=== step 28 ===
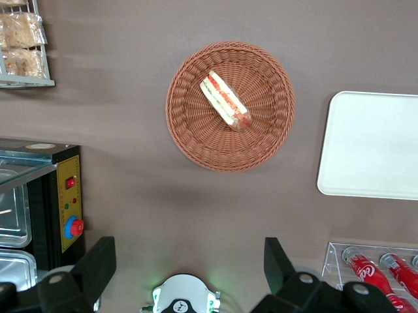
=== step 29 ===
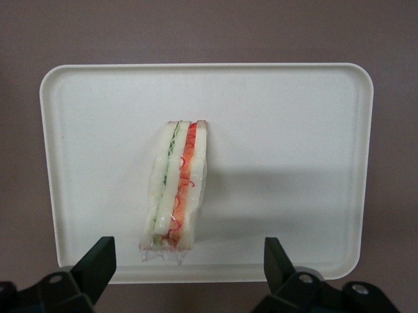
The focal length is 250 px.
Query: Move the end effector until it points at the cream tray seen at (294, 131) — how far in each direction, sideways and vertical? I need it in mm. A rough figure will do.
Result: right by 112, up by 62
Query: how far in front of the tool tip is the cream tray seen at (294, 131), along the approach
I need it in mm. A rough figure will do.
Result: 149
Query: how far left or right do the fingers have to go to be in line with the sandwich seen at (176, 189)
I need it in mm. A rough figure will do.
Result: left by 19
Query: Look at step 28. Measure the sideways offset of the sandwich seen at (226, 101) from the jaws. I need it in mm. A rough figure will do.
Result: right by 47
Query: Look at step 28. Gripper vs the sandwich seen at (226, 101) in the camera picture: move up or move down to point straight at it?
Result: up
